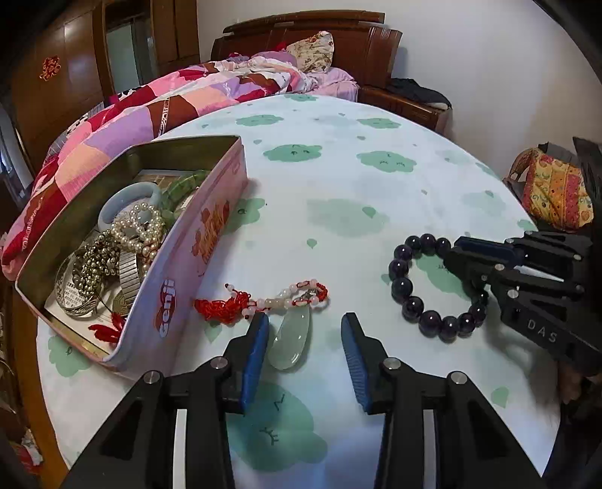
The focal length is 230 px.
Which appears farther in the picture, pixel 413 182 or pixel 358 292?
pixel 413 182

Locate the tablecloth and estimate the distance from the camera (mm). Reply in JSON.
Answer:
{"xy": [339, 181], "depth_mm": 207}

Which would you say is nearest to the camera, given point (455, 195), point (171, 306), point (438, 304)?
point (171, 306)

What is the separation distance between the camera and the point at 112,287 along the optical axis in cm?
12.6

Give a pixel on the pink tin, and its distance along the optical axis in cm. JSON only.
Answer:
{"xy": [158, 301], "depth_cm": 9.3}

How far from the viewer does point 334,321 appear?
12.6 centimetres

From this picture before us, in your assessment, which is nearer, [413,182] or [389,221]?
[389,221]

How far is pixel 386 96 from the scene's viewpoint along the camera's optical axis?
1.058 metres

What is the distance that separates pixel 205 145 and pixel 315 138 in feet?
0.455

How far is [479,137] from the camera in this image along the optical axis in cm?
107.3

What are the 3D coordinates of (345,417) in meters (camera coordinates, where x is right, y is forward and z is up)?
(0.021, 0.091, -0.076)

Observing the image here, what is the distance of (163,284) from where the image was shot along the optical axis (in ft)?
0.317

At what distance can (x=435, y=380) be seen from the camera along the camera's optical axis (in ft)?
0.200

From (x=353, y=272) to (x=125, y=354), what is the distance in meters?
0.135

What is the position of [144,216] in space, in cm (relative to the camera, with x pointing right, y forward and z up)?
(-12.3, 14.7, 3.3)

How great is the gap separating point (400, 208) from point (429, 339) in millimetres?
116

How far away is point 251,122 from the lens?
29.2cm

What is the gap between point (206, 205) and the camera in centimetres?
13.4

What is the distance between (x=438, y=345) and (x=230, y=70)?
1.616 meters

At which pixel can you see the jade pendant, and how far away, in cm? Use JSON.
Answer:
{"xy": [288, 340], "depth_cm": 11.7}
